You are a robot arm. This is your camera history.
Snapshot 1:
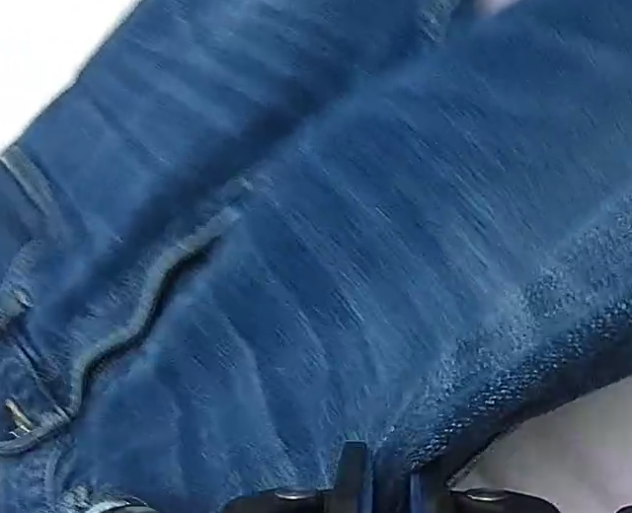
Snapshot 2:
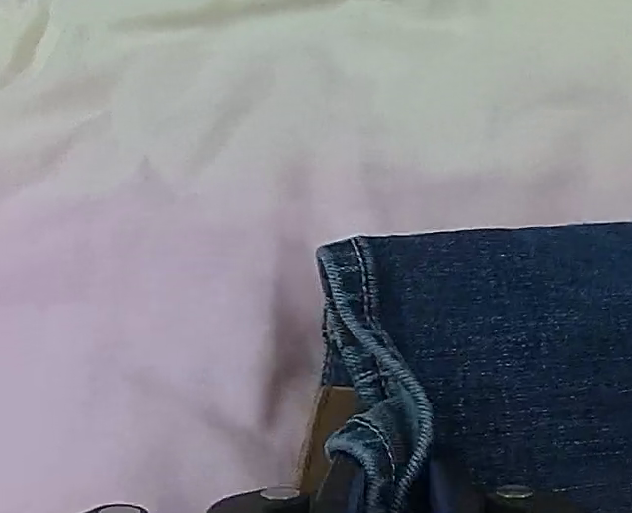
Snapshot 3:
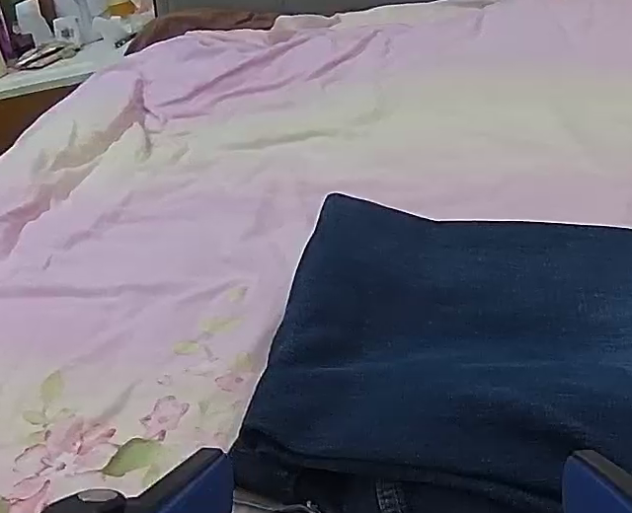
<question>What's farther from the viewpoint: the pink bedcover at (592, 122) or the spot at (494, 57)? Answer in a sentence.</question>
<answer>It's the spot at (494, 57).</answer>
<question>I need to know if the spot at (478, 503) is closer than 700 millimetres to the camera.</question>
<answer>yes</answer>
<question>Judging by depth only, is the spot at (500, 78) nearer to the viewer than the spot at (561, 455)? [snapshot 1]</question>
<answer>no</answer>
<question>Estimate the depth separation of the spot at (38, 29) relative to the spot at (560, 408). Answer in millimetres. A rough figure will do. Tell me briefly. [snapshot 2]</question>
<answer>Around 168 millimetres deeper.</answer>
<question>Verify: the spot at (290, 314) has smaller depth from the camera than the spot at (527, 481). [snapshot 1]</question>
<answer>no</answer>
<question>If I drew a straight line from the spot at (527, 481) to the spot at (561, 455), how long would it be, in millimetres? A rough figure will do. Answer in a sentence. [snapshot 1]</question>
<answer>I get 13 millimetres.</answer>
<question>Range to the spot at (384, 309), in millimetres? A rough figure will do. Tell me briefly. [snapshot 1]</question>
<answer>254 millimetres.</answer>
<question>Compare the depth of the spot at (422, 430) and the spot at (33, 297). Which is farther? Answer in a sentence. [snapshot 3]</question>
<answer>The spot at (33, 297) is more distant.</answer>
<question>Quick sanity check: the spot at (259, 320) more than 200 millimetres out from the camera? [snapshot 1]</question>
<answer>yes</answer>
